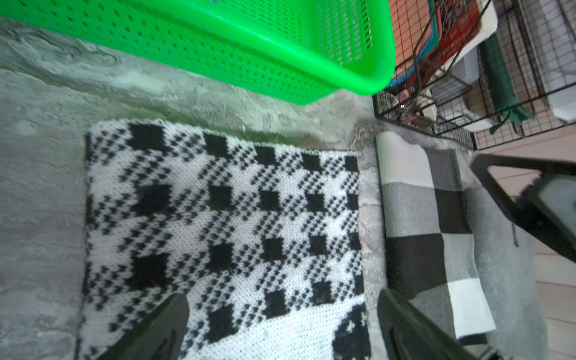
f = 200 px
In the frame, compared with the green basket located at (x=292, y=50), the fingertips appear lower.
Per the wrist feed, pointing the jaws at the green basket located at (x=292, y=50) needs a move up.
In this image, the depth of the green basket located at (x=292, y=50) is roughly 135 millimetres.
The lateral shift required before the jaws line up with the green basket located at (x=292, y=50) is 6 millimetres to the right.
